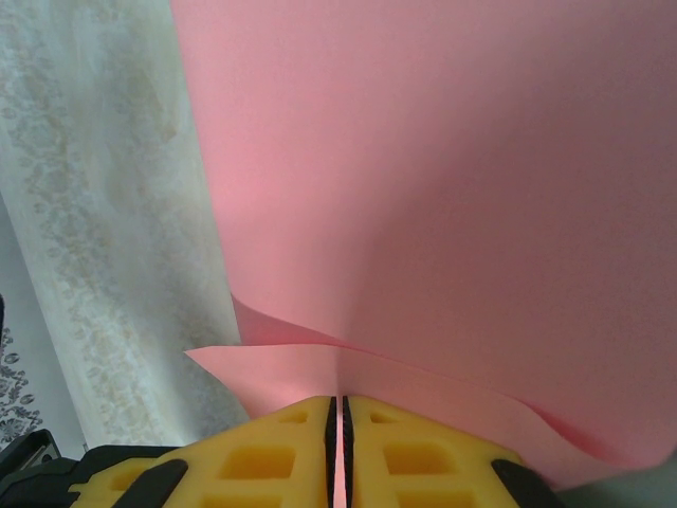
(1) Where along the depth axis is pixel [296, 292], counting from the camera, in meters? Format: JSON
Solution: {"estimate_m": 0.096}
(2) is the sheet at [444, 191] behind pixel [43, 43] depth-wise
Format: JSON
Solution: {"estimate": false}
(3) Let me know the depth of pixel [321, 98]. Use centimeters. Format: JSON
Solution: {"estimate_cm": 7.3}
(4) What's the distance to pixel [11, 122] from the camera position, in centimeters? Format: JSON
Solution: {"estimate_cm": 30.4}
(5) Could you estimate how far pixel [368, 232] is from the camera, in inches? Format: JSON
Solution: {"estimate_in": 2.9}
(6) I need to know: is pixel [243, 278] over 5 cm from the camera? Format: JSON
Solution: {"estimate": true}
